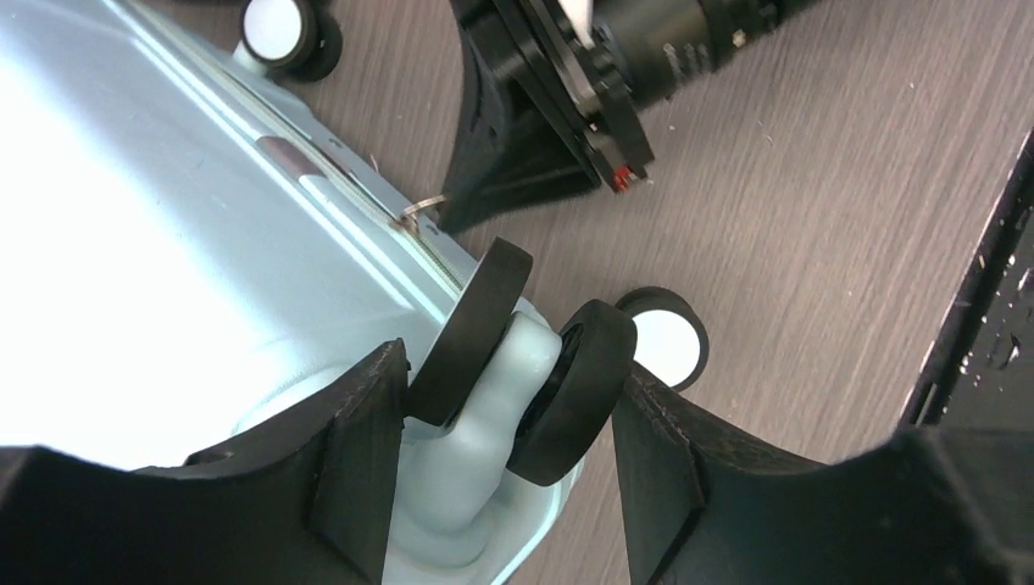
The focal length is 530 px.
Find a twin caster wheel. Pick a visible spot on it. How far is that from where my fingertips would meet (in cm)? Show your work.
Where the fingertips would meet: at (505, 359), depth ≈ 14.9 cm
Twin caster wheel: at (292, 39), depth ≈ 35.5 cm
Ahead = object depth − fingertip depth = 35.5 − 14.9 = 20.6 cm
Right of the fingertips ≈ -15.0 cm
Down from the fingertips ≈ -19.1 cm
Total distance = √(ahead² + right² + down²) = √(20.6² + (-15.0)² + (-19.1)²) = 31.8 cm
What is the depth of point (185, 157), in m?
0.20
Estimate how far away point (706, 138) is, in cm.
31.9
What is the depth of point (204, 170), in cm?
20.2
